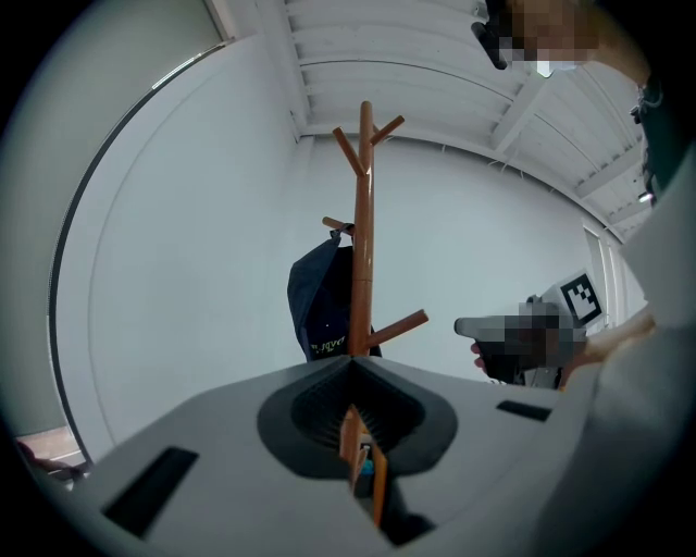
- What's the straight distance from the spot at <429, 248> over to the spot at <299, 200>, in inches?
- 42.7 inches
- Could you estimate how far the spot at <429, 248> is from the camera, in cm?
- 116.6 centimetres
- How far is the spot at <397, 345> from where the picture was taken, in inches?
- 40.9 inches
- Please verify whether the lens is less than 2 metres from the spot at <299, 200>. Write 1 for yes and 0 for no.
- 1
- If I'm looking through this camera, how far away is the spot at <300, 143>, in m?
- 1.327 metres
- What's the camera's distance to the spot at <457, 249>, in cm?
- 115.9 centimetres
